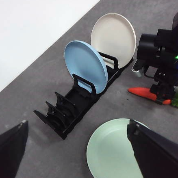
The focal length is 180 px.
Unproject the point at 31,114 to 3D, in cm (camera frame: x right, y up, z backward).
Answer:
(-22.6, -10.1, -72.1)

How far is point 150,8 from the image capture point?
91.0 centimetres

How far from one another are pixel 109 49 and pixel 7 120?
500mm

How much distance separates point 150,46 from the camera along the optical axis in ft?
1.394

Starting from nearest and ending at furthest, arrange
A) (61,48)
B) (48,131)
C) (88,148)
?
(88,148) < (48,131) < (61,48)

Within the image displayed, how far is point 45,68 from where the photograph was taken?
87.6 centimetres

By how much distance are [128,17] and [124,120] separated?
1.877 ft

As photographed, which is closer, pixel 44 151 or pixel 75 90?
pixel 44 151

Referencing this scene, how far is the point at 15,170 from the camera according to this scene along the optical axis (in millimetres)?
107

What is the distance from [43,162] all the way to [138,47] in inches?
17.52

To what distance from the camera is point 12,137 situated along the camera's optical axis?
0.102 meters

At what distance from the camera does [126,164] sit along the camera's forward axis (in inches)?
20.17

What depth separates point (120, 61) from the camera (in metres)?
0.691

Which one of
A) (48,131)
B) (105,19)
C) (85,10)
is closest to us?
(48,131)

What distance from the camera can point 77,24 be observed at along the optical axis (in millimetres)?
1013

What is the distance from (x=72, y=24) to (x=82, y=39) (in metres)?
0.174

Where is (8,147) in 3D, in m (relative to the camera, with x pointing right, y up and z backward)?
(-0.043, -0.031, -0.097)

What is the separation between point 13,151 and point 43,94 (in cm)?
68.4

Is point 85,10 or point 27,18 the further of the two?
point 85,10

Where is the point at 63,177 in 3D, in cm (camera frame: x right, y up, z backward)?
(-7.6, -25.9, -53.9)

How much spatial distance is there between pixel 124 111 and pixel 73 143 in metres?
0.198

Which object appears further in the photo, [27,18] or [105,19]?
[27,18]

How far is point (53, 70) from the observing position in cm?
84.4
